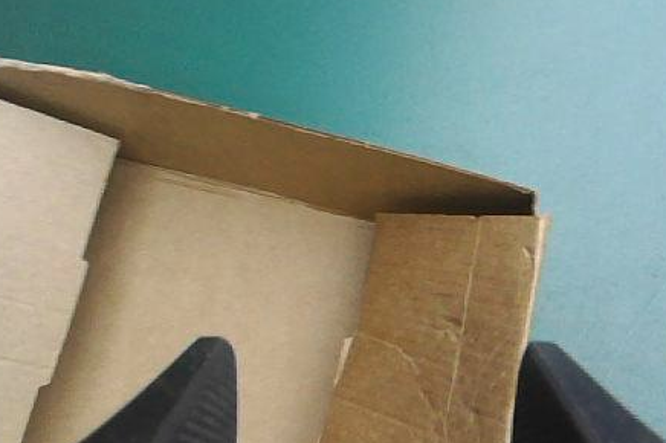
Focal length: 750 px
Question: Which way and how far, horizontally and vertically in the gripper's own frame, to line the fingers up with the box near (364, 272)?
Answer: 0.4 centimeters to the left; 8.1 centimeters down

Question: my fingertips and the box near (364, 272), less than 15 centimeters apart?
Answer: No

